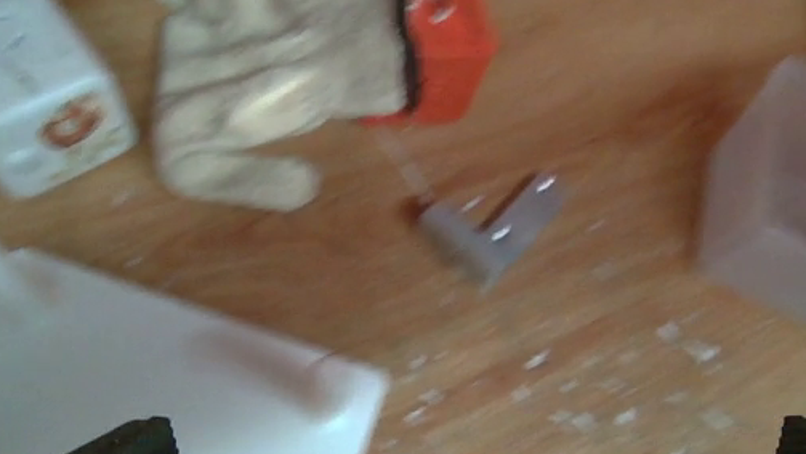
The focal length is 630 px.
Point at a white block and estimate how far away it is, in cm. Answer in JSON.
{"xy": [140, 398], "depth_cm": 23.7}
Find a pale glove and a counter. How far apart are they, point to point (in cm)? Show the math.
Pale glove: at (268, 77), depth ≈ 26.8 cm
Counter: at (620, 366), depth ≈ 30.3 cm
Gap across the image ≈ 20.7 cm
Depth gap = 30.3 - 26.8 = 3.5 cm
Straight-line distance = √(gap across the image² + depth gap²) = √(20.7² + 3.5²) = 21.0 cm
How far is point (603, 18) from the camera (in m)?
0.405
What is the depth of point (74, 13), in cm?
31.6
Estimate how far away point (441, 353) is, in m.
0.286
